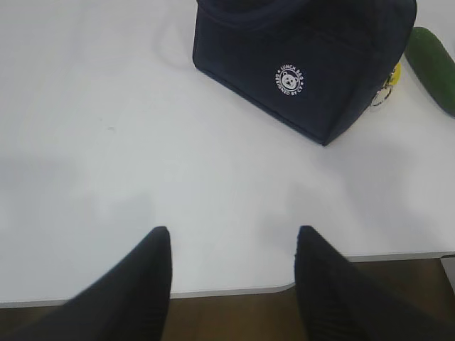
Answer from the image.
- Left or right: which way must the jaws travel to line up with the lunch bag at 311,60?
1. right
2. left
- 1
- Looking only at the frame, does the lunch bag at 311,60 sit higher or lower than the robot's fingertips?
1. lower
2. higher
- 2
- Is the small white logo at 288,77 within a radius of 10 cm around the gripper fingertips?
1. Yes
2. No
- 2
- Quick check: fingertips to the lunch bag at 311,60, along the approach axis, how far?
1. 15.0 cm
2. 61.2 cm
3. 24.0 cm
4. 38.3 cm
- 3
